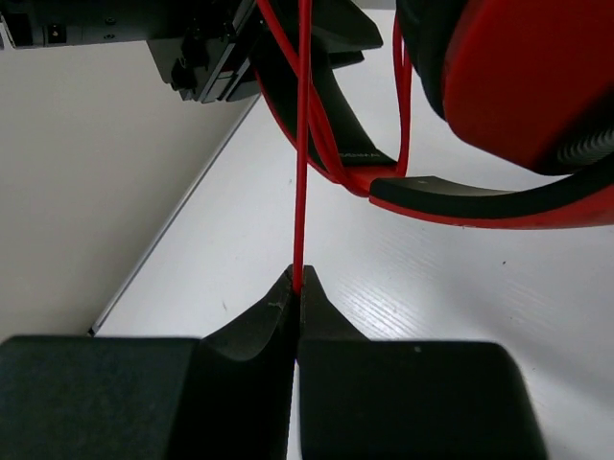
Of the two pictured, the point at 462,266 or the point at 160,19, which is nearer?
the point at 160,19

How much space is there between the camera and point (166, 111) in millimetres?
547

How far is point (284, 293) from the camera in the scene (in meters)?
0.112

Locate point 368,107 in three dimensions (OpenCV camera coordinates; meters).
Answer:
(0.065, -0.146, 0.459)

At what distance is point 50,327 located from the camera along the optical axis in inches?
21.50

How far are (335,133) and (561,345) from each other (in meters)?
0.248

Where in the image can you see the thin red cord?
[301,145]

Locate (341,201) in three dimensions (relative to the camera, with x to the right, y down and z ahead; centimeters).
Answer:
(2.8, -2.8, 42.0)

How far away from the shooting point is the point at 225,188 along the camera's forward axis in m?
0.523

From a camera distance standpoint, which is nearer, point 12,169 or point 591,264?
point 591,264

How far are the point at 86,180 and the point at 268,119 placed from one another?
261 mm

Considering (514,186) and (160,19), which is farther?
(514,186)

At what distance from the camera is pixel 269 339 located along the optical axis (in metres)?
0.077

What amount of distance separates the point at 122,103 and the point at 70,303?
0.303m

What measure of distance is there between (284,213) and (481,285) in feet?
0.766

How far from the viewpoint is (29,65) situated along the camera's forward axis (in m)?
0.420

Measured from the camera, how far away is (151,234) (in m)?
0.600

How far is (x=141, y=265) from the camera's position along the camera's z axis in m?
0.547

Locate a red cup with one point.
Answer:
(517, 77)

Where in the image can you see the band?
[499, 205]
